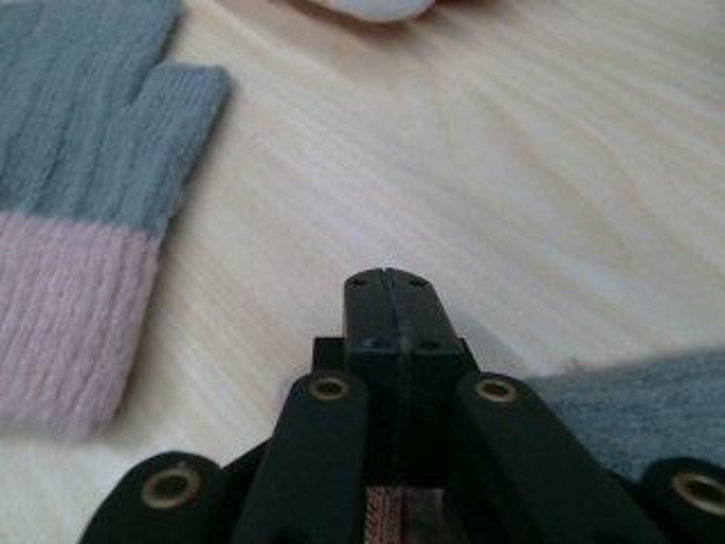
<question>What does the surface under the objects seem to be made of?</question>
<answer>Pale wood or wood-effect laminate</answer>
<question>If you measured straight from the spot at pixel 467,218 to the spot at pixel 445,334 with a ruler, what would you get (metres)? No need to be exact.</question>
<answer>0.07</answer>
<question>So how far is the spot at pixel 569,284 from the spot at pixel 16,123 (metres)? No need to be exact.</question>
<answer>0.16</answer>
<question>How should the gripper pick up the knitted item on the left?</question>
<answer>Pinch a fold of the fabric gently and lift it slowly so the knit doesn't snag or stretch.</answer>
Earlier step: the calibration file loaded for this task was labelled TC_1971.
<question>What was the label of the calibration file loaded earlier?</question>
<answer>TC_1971</answer>
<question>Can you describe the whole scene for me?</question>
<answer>A black gripper with its jaws closed points out over a pale surface with a wood grain. A grey and pink knitted item that looks like a glove lies on the left, and more grey knitted fabric is partly visible at the lower right. Part of a whitish, rounded object shows at the top edge.</answer>
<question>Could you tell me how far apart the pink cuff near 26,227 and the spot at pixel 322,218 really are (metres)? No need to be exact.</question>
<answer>0.08</answer>
